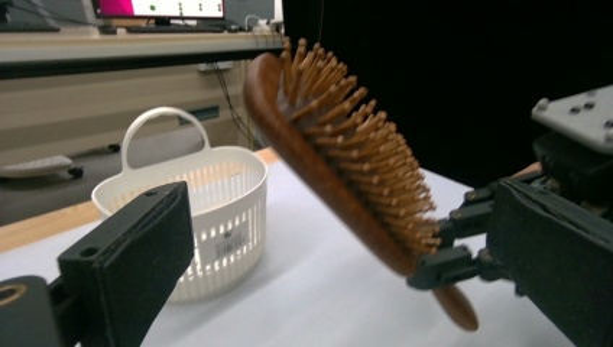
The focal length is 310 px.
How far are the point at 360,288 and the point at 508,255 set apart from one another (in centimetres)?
25.4

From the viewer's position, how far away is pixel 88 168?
1746mm

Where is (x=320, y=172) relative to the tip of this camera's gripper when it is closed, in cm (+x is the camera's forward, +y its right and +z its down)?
(0.4, -0.5, -0.7)

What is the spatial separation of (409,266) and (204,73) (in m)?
1.504

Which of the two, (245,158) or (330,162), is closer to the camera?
(330,162)

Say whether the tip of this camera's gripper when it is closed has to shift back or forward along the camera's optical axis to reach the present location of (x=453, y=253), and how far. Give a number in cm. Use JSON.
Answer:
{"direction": "forward", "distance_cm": 6.9}

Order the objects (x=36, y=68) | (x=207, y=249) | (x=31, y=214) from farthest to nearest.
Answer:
(x=31, y=214) → (x=36, y=68) → (x=207, y=249)

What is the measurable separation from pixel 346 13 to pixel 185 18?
0.830 metres

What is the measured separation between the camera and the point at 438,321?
28.6 cm

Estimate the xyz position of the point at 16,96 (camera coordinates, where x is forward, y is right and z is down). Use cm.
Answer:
(106.3, -98.9, -26.3)

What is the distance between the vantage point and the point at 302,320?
28.3 centimetres

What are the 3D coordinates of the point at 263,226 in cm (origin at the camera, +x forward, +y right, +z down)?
(33.2, -4.5, 5.6)

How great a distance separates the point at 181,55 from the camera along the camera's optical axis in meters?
1.068

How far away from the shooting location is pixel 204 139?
348mm

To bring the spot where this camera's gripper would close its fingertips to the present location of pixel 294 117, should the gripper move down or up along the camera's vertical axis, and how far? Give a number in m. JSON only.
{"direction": "up", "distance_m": 0.026}

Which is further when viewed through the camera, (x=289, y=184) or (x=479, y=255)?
(x=289, y=184)

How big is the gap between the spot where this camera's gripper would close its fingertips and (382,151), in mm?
30

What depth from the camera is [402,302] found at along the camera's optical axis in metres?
0.303

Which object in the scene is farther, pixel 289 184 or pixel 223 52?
pixel 223 52

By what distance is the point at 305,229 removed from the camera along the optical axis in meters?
0.402

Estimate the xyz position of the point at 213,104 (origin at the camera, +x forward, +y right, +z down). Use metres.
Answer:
(1.568, -0.465, -0.342)

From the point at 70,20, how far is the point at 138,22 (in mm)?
294

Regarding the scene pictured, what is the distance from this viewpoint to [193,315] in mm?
281

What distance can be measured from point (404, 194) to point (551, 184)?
0.441 ft

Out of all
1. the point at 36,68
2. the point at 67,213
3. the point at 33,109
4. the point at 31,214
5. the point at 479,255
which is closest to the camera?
the point at 479,255

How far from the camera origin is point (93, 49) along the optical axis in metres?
1.142

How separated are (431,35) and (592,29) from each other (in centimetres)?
50.1
